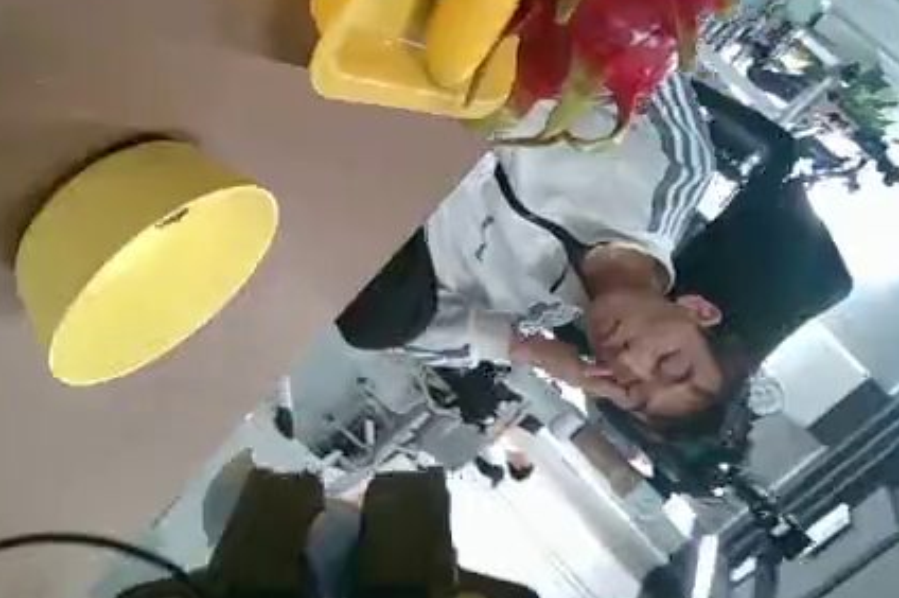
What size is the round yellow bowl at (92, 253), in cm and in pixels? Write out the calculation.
True span ≈ 10.0 cm
Edge pixels: (34, 326), (241, 178)
Span in the image = sqrt((241 - 34)^2 + (326 - 178)^2) = 254 px
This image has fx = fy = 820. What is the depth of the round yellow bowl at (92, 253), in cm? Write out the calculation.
Depth = focal length * true span / span in the image = 820 * 10.0 / 254 = 32.3 cm
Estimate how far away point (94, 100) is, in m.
0.31
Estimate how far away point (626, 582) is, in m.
6.38
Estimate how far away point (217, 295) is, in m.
0.41
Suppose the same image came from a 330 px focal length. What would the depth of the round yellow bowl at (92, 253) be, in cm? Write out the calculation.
Depth = focal length * true span / span in the image = 330 * 10.0 / 254 = 13.0 cm
